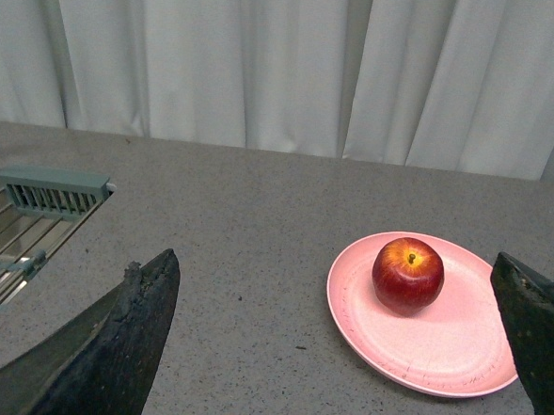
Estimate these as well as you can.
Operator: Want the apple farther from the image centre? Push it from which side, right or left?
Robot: Left.
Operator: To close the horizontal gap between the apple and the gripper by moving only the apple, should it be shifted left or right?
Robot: Left.
